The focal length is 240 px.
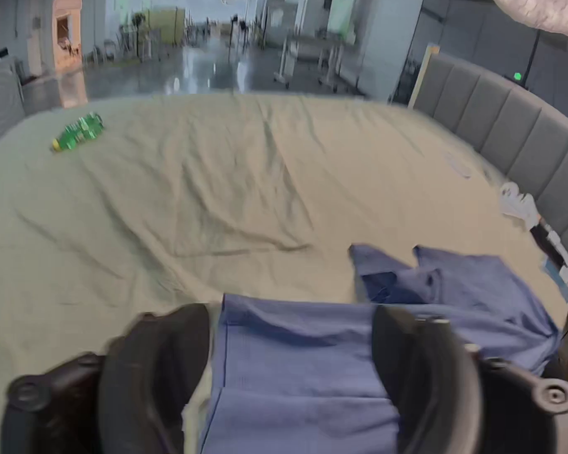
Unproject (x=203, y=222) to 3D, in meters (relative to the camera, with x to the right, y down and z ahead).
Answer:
(-0.115, -0.005, 0.330)

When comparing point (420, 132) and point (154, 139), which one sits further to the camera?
point (420, 132)

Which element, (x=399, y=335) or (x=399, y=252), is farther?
(x=399, y=252)

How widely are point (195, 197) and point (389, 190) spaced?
1.235ft

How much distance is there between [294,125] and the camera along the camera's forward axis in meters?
0.620

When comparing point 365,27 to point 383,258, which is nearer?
point 383,258

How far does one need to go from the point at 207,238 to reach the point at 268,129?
0.378 meters

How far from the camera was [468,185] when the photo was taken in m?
0.544

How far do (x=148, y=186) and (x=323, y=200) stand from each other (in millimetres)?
304

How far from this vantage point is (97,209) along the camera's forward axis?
1.011 ft

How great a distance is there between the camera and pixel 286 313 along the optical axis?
0.244 m

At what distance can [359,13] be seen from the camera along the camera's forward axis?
2.615 m

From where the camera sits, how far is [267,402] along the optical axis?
18.3 centimetres

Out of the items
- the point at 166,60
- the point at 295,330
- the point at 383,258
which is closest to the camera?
the point at 295,330

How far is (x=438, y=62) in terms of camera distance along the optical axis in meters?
0.792

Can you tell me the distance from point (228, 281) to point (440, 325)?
0.778 ft

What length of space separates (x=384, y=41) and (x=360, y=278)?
339.4 centimetres

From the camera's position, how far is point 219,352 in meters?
0.212

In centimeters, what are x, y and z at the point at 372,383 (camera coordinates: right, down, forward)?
(8.9, 16.5, 20.3)

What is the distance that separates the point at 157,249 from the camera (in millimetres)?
284

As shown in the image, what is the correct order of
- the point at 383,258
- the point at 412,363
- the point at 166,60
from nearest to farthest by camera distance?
the point at 412,363, the point at 383,258, the point at 166,60

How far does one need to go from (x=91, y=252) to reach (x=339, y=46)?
12.081 feet

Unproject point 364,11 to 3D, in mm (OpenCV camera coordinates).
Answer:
(1242, -3303, 2470)
